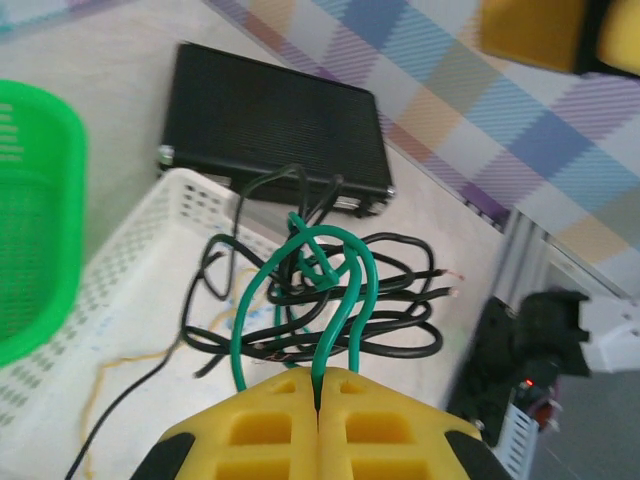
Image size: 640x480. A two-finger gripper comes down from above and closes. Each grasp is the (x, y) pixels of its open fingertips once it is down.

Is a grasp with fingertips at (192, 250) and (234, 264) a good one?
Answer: No

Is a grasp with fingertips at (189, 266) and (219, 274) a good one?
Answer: Yes

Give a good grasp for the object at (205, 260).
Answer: [[182, 280], [237, 298]]

